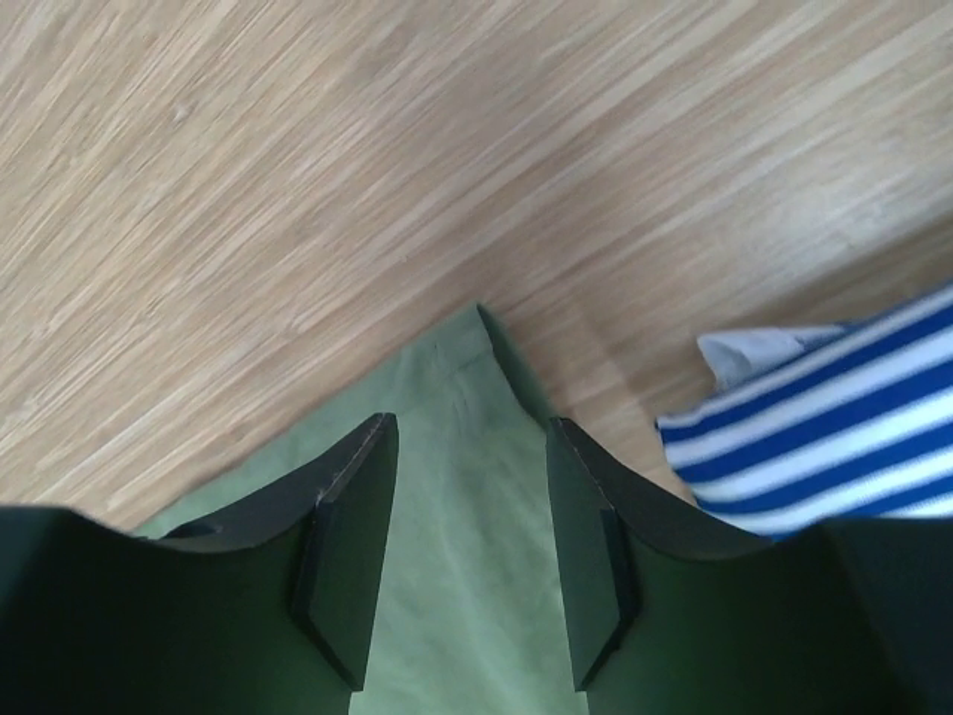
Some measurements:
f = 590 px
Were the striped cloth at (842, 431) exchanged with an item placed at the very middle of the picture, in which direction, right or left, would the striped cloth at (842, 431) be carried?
Left.

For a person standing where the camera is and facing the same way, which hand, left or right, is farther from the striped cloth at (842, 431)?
Left.

